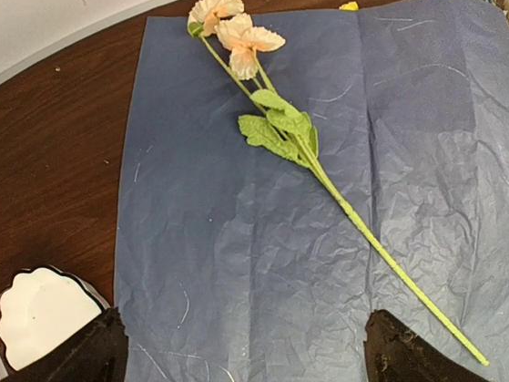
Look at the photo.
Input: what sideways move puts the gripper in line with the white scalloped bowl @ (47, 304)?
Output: Looks like 20.8 centimetres to the left.
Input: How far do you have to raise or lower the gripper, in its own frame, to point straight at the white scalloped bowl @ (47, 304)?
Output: The gripper should go 14.7 centimetres down.
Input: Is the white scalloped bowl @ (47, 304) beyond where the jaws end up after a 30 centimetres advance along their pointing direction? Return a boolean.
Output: false
